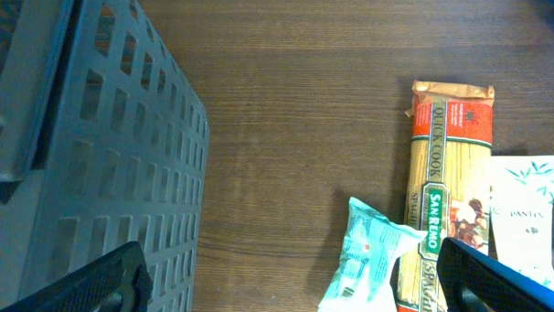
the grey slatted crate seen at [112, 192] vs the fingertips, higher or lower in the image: higher
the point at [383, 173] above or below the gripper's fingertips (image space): above
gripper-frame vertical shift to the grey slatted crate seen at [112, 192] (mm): down 23
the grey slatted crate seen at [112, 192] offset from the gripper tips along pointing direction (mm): 71
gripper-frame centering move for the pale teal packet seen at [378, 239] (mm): right 89, down 145
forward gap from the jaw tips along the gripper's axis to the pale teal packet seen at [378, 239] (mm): 166
